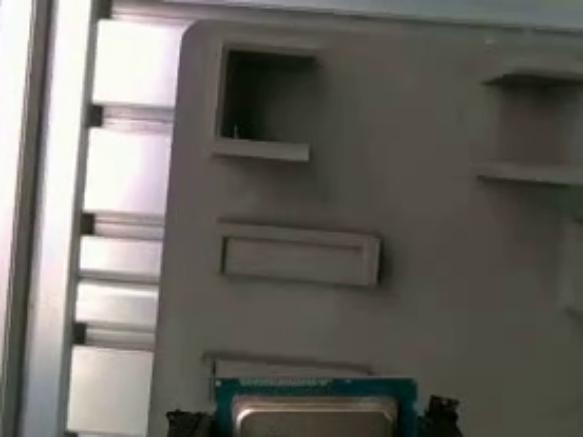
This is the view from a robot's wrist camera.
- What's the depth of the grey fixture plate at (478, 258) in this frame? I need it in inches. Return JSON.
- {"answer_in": 11.9}
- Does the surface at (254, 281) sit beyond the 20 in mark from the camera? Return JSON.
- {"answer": false}
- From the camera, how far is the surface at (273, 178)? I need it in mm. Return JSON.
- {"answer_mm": 299}
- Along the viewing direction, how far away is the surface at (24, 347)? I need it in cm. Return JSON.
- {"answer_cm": 31.5}
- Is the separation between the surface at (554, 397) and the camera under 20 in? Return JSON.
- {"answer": true}
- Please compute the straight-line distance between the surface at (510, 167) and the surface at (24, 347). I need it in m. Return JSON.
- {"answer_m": 0.187}
